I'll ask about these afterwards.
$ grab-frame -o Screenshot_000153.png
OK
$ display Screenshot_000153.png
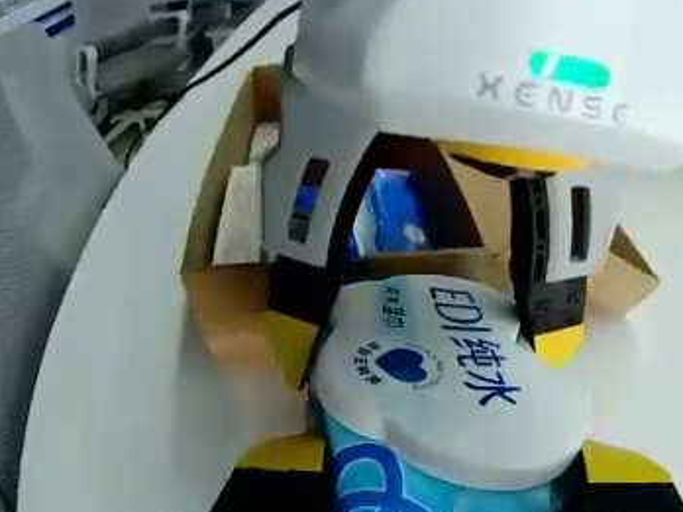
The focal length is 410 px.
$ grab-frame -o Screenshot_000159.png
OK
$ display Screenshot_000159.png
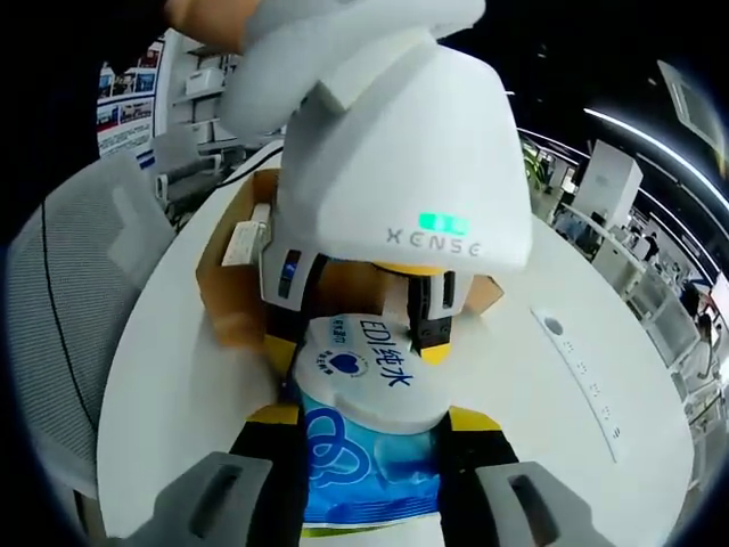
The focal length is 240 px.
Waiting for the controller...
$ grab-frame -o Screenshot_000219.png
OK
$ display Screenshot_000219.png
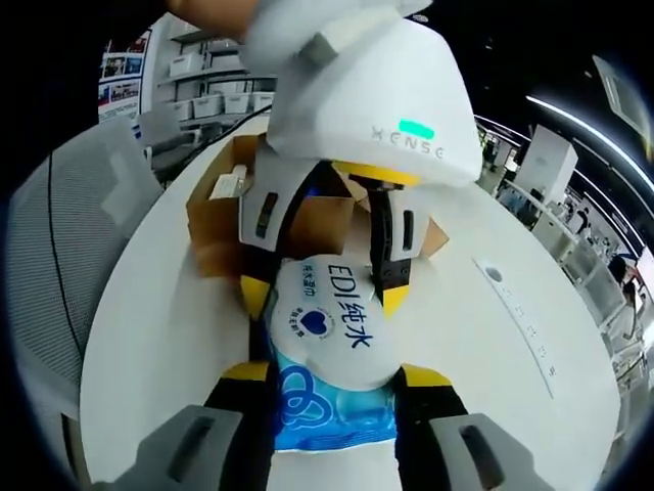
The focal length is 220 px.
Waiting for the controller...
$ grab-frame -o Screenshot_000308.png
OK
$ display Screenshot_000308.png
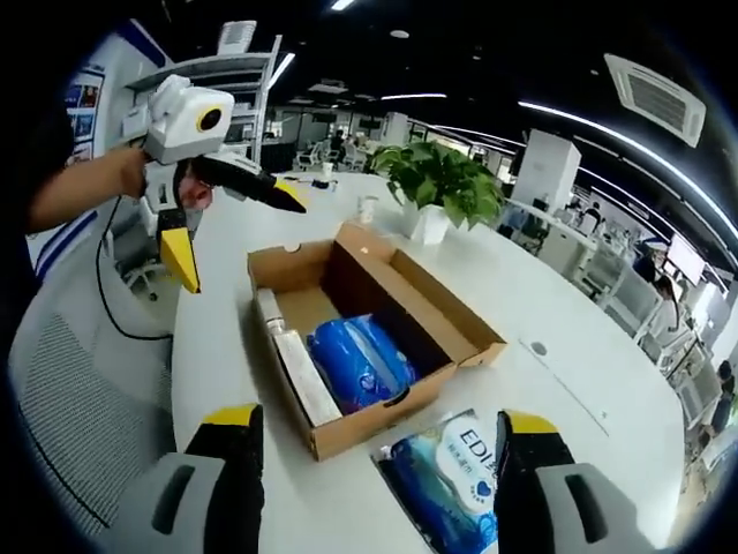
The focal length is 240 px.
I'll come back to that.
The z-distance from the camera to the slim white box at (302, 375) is 21.5 cm.
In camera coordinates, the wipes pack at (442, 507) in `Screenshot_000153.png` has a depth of 7.7 cm.
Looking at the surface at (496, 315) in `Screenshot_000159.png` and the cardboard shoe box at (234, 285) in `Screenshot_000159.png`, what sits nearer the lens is the cardboard shoe box at (234, 285) in `Screenshot_000159.png`.
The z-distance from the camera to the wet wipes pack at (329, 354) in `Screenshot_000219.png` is 9.8 cm.
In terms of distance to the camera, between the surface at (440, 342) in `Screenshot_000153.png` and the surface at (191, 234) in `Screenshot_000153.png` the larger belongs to the surface at (191, 234) in `Screenshot_000153.png`.
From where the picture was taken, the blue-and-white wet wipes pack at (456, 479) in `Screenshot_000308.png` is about 15.0 cm away.
